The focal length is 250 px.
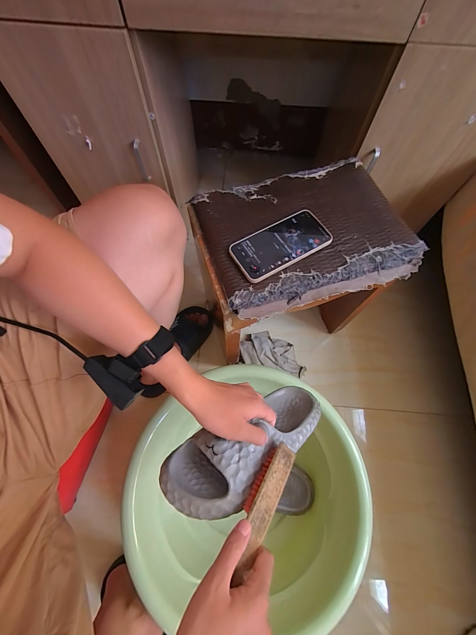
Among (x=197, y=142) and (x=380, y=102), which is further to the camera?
(x=197, y=142)

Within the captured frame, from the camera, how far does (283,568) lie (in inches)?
20.60

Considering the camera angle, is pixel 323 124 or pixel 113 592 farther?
pixel 323 124

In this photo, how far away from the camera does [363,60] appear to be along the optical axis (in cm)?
78.9

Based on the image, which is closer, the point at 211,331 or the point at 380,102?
the point at 380,102

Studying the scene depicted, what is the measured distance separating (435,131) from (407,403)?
0.69 meters

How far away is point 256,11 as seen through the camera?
41.5 cm

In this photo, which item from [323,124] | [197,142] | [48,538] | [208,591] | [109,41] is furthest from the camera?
[197,142]

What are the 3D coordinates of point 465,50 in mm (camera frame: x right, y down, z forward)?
(394, -463, 441)

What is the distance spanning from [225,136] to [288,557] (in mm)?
1503

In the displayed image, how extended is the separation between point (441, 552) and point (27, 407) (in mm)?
916

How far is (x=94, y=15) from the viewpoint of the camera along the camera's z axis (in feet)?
1.42

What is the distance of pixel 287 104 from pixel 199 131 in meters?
0.40

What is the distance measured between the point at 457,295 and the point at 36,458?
90.4 centimetres

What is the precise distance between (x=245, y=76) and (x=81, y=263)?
1.10 meters

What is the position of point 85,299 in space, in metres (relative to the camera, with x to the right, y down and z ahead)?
(-0.166, -0.019, 0.278)

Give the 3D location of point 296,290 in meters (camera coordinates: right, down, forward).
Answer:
(0.096, -0.044, 0.415)

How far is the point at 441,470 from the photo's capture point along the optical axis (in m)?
0.66

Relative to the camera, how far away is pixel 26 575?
292 mm

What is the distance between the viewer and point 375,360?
2.615ft

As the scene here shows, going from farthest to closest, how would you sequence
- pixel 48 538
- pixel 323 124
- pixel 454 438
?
pixel 323 124, pixel 454 438, pixel 48 538

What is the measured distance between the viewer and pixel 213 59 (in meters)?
0.89

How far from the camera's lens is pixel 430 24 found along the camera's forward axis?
1.362 feet
